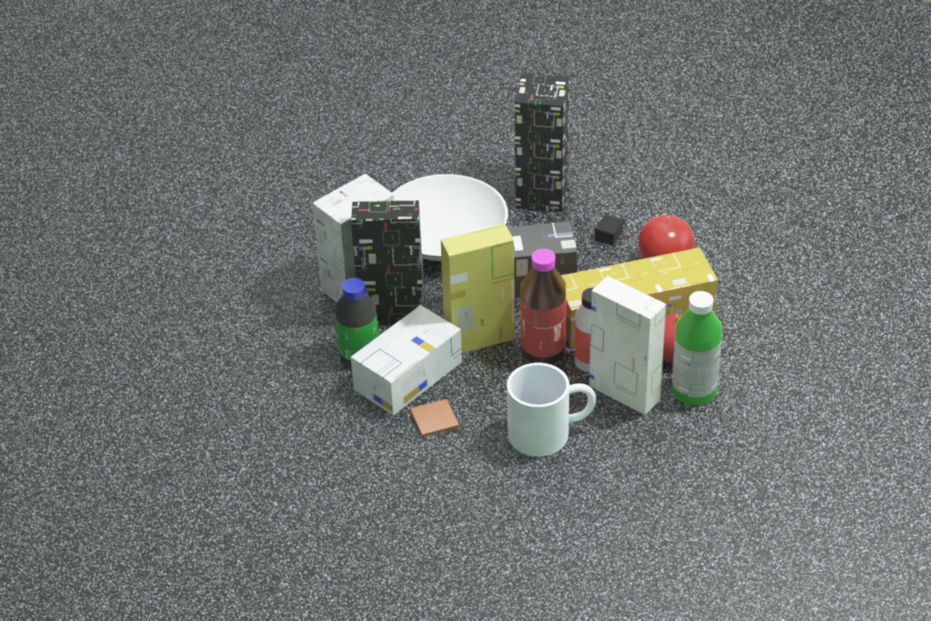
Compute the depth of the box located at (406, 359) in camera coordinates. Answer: 2.56 metres
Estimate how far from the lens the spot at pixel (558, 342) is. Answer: 2.62 metres
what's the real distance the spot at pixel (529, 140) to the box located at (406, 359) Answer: 0.42 metres
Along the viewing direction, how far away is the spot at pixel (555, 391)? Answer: 2.53 metres
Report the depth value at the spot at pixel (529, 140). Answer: 2.80 metres
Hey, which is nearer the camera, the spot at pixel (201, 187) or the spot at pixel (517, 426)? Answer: the spot at pixel (517, 426)
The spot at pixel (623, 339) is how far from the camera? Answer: 2.50 metres
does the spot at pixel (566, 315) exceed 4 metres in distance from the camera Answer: no
